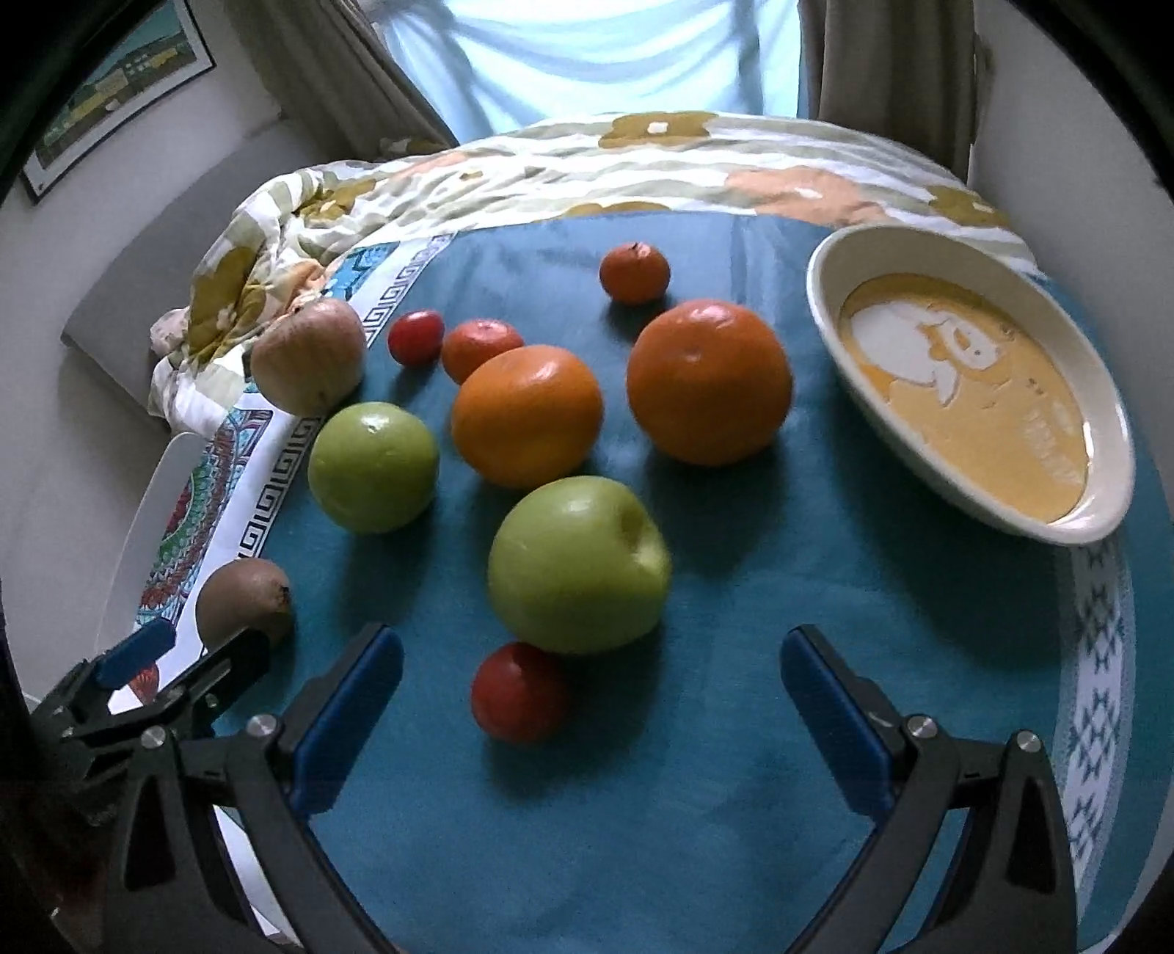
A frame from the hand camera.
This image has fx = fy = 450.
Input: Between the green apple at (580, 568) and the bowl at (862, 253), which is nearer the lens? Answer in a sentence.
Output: Of the bowl at (862, 253) and the green apple at (580, 568), nearest the camera position is the green apple.
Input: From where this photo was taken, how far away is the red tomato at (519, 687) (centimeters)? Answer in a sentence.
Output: In camera coordinates, the red tomato at (519, 687) has a depth of 12.1 cm.
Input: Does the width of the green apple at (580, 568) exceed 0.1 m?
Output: no
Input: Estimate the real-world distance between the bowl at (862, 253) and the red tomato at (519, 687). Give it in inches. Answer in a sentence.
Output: Going straight from the bowl at (862, 253) to the red tomato at (519, 687) covers 10.1 in.
